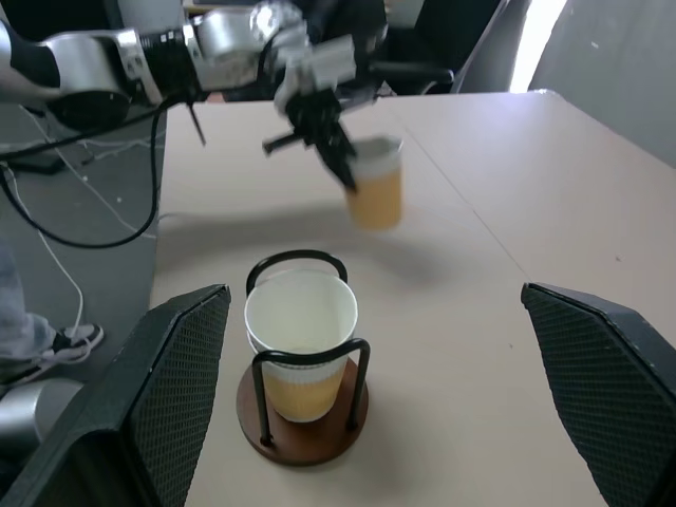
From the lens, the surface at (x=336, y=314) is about 28.3 cm away.
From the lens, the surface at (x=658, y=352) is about 6.6 cm away.
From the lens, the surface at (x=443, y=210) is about 52.6 cm away.
